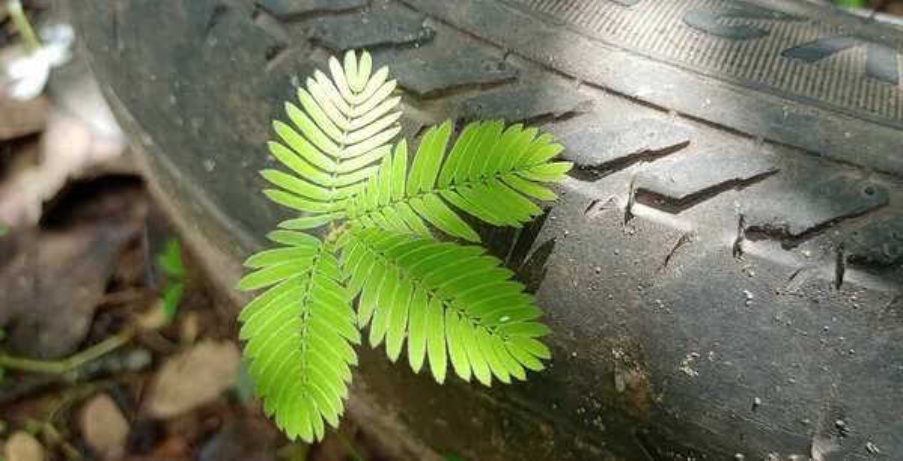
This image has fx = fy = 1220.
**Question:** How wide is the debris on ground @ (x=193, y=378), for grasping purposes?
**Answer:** around 16 millimetres

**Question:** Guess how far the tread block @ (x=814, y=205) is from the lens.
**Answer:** around 215 millimetres

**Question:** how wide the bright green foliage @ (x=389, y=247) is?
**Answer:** around 63 millimetres

